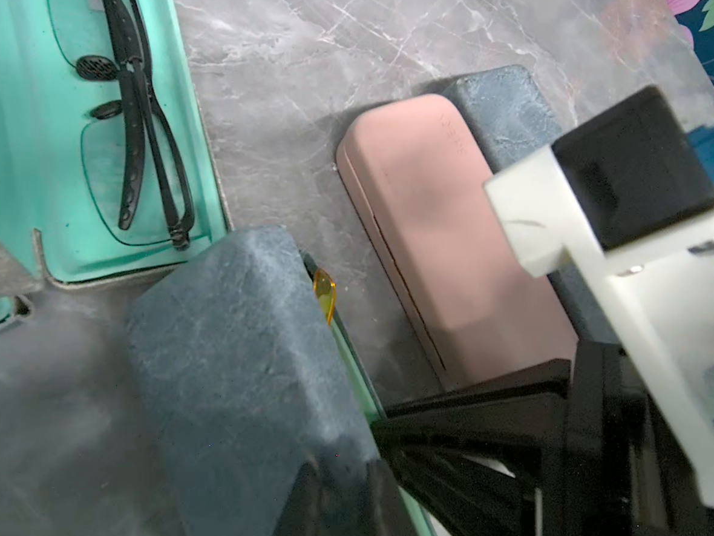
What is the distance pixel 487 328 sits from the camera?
0.19 metres

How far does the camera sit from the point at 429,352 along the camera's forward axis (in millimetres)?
198

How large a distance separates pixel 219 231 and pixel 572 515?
0.14m

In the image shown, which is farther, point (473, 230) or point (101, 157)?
point (473, 230)

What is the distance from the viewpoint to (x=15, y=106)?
0.15 m

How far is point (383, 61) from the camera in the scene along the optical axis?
24.4 cm

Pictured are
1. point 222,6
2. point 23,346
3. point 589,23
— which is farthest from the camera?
point 589,23

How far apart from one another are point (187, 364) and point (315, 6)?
20.7 centimetres

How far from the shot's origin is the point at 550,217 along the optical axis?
0.341ft

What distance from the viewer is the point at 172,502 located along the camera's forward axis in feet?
0.49

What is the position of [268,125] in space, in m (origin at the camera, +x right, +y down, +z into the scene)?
(-0.045, -0.067, 0.201)

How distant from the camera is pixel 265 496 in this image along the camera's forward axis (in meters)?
0.10

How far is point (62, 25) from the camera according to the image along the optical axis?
0.17 metres

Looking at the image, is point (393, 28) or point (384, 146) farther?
point (393, 28)

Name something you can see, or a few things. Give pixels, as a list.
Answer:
- glasses case lid [228,358]

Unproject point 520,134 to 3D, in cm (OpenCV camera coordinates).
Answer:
(9.1, -7.0, 22.5)

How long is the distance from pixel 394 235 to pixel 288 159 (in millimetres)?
65

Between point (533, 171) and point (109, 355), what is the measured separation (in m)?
0.15
